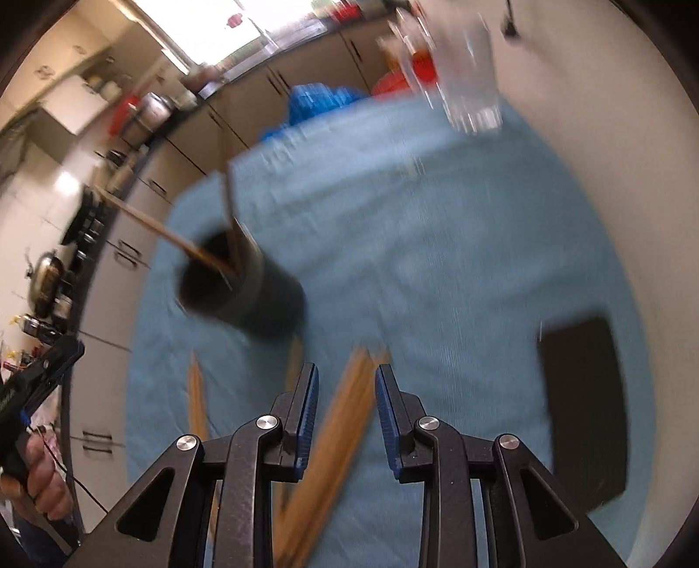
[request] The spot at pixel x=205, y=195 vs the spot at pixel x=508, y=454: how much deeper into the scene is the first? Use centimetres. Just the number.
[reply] 38.5
